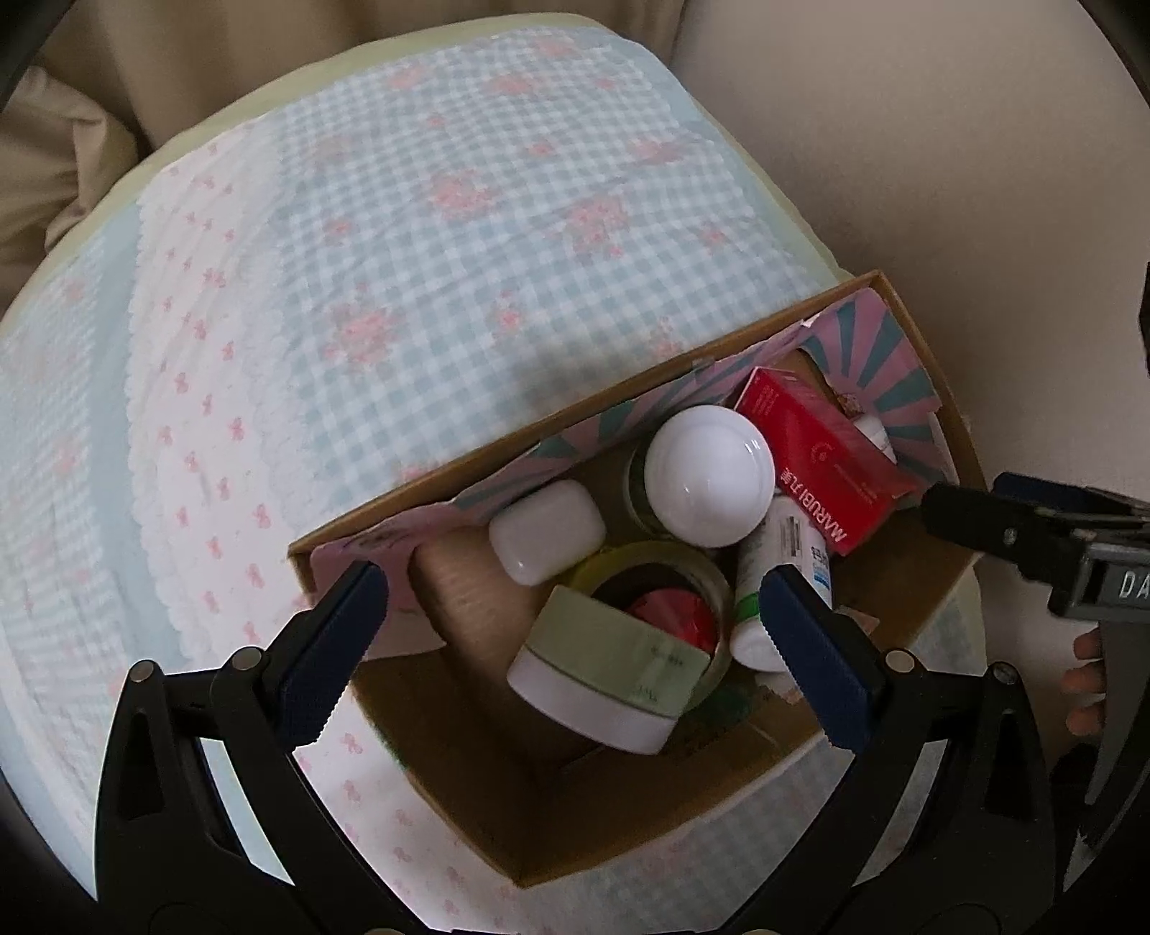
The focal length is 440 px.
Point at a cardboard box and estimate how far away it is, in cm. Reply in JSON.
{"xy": [540, 823], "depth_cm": 16.2}
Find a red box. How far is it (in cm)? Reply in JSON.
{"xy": [828, 465], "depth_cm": 19.2}
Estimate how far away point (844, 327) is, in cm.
22.1
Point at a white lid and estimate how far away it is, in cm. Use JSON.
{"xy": [709, 472], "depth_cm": 19.1}
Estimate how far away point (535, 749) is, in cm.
21.1
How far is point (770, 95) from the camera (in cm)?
41.1
